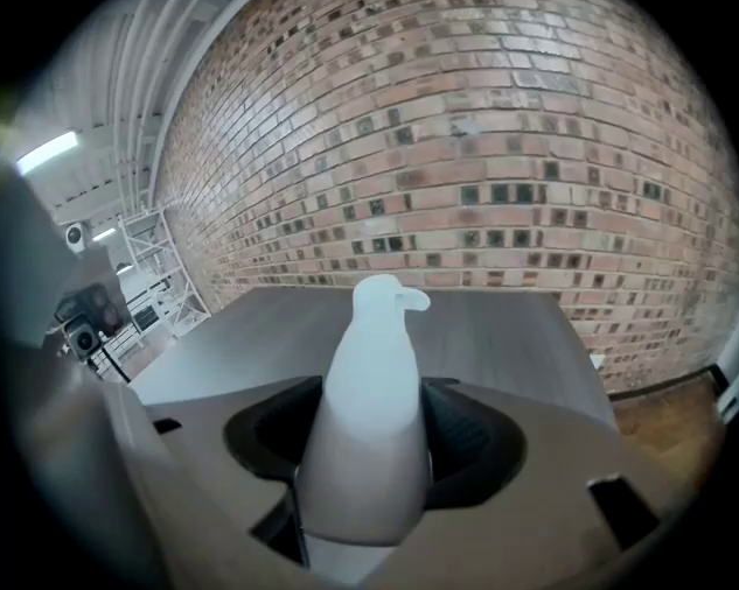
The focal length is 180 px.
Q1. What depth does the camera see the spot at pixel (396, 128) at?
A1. 35.4cm

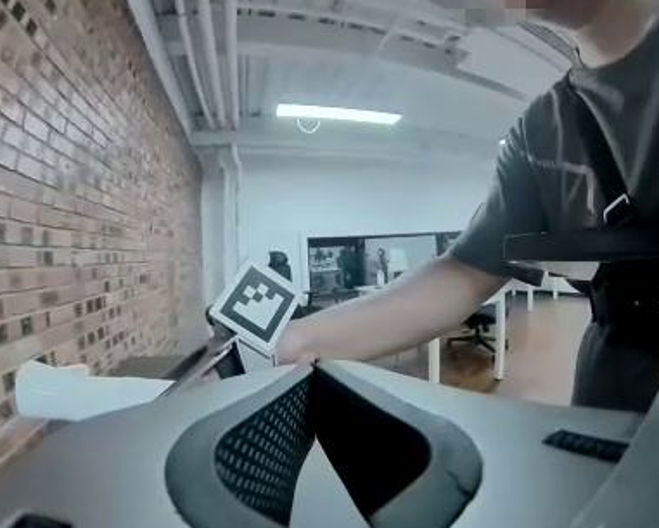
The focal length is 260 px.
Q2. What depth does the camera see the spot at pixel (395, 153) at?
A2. 324.6cm

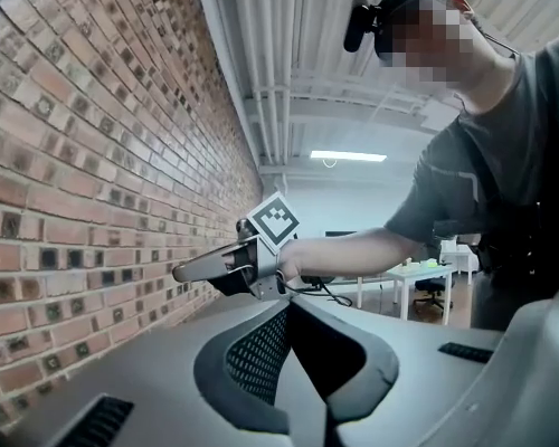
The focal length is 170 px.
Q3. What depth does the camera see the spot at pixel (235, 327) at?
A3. 7.3cm

